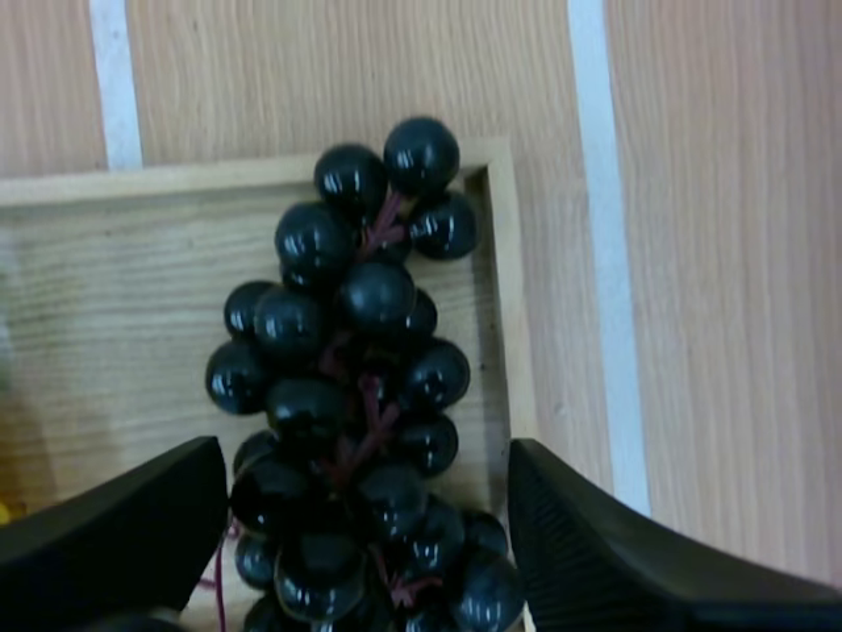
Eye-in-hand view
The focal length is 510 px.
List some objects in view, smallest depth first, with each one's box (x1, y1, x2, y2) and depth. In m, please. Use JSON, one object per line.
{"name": "black grape bunch", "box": [205, 117, 524, 632], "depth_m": 0.141}
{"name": "wooden tray", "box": [0, 140, 535, 515], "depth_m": 0.169}

